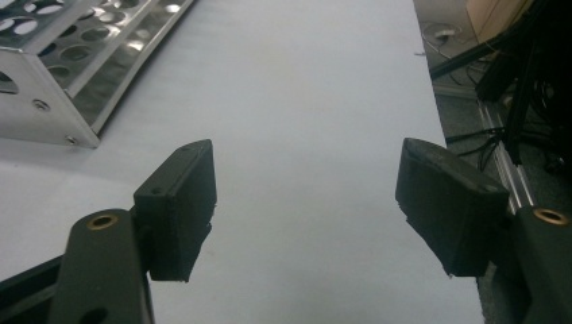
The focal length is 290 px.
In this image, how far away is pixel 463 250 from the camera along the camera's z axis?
0.075 metres

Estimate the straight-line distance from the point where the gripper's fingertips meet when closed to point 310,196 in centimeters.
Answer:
6.6

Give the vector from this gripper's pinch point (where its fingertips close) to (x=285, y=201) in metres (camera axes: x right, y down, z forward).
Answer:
(-0.009, 0.015, 0.062)

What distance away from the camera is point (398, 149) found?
202 millimetres

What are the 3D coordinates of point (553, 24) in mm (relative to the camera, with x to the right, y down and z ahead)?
(875, -449, 951)

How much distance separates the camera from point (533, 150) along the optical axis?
118.2 cm

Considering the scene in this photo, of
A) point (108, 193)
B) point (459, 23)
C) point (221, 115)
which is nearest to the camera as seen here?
point (108, 193)

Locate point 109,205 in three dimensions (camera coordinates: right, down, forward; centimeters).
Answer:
(-10.2, 2.5, 17.0)

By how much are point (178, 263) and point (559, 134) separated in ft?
4.840

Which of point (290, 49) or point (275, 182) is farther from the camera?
point (290, 49)

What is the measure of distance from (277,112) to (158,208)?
159 millimetres

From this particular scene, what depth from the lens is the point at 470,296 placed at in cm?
14.5

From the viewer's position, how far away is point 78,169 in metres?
0.185

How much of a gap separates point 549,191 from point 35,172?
1.435 metres

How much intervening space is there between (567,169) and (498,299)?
148.4 cm

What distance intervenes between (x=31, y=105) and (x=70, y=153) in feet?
0.119

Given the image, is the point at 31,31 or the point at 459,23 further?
the point at 459,23

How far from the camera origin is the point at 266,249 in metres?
0.157

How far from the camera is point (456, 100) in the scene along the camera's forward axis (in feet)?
4.612

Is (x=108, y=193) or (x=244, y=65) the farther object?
(x=244, y=65)

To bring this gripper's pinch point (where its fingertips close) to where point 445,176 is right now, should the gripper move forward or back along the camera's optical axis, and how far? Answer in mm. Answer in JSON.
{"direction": "back", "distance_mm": 33}

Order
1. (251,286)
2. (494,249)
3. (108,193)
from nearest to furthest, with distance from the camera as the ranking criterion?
(494,249) < (251,286) < (108,193)

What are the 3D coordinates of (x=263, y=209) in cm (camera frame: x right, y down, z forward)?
(-1.2, 2.7, 17.1)

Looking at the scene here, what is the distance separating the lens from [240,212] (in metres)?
0.169

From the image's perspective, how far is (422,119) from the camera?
0.220 metres

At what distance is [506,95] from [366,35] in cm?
139.7

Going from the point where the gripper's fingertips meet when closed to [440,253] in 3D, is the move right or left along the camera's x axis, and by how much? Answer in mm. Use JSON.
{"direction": "right", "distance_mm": 35}
